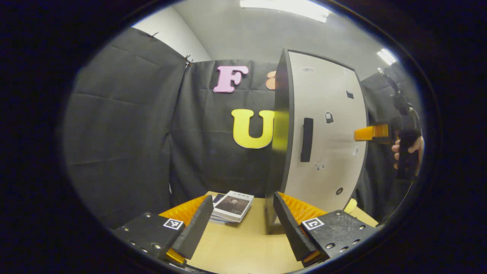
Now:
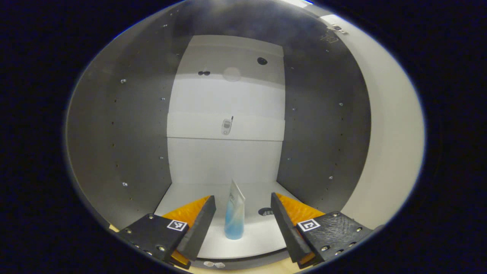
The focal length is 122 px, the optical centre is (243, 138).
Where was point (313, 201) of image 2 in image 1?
hidden
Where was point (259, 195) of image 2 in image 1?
hidden
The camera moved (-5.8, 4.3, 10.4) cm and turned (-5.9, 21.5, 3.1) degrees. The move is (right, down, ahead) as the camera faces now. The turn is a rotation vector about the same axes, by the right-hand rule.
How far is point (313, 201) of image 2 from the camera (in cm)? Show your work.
In image 1: hidden, so can't triangulate
Estimated depth: about 22.4 cm
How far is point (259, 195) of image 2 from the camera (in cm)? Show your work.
In image 1: hidden, so can't triangulate
Estimated depth: about 32.7 cm
